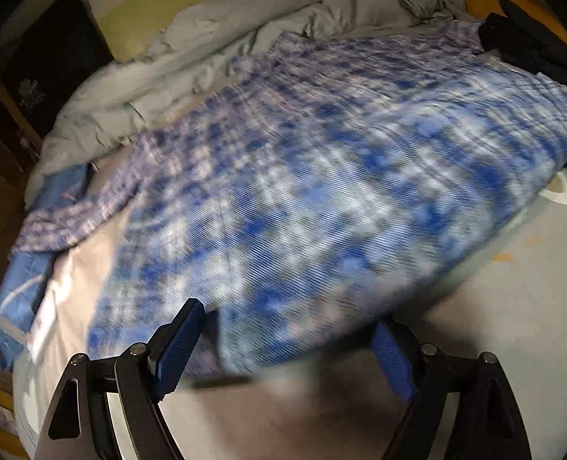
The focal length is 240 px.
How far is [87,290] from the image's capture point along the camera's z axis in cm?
21.2

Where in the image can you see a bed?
(512, 324)

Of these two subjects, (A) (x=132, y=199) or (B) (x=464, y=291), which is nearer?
(B) (x=464, y=291)

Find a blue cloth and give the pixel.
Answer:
(19, 290)

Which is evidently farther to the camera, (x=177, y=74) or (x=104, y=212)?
(x=177, y=74)

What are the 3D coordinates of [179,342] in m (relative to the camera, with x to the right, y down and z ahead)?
(-0.044, 0.047, 0.085)

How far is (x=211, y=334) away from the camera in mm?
118

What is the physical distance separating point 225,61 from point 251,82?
186 millimetres

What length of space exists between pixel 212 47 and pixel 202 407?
714 millimetres

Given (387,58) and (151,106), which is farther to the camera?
(151,106)

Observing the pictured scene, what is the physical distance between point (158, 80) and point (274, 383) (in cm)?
72.0

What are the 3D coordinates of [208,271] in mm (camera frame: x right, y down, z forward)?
(-51, 28, 152)

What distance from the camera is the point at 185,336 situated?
92 mm

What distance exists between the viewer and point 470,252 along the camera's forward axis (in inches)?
3.91

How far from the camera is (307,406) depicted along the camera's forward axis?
0.292ft

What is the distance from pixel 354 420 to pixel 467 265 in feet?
0.324

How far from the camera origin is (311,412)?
8.7cm

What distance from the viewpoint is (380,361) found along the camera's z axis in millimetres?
83

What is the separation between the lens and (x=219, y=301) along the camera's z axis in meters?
0.132
